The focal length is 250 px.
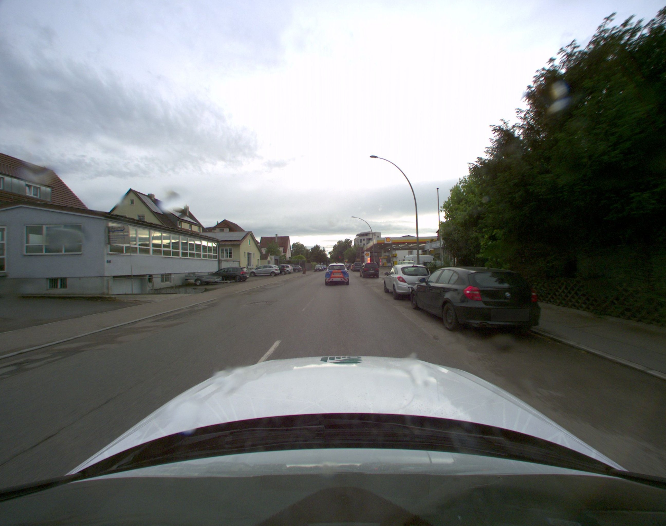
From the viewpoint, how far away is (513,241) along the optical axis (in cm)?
865

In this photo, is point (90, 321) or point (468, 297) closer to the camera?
point (468, 297)

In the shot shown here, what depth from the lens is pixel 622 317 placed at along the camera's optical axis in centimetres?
555

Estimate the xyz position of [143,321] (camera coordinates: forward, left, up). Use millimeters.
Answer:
(7707, 5995, -1841)

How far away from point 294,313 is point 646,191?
8.01m

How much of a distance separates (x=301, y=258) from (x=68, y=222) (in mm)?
49567

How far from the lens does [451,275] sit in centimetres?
637

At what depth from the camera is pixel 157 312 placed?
29.9 feet

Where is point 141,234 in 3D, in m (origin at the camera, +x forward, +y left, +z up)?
(20.19, 15.85, 2.13)

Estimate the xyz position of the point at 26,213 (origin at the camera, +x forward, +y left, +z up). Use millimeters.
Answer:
(14444, 18032, 2747)

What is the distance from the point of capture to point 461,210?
43.0ft

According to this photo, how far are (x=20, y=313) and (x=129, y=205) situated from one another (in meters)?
33.6

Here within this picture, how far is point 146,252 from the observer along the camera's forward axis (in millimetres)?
18042

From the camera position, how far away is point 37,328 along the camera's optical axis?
6681 millimetres

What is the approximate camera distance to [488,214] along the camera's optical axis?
365 inches

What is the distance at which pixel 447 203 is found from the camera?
14544mm

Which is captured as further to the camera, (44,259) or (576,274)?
(44,259)

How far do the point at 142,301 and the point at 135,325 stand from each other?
5.01m

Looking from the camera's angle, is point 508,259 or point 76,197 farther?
point 76,197

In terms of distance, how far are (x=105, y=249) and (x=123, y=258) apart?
1.35 m

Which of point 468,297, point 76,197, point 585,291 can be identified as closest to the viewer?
point 468,297

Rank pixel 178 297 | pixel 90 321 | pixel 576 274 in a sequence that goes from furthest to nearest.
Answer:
pixel 178 297
pixel 576 274
pixel 90 321

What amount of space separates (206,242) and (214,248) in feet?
7.56
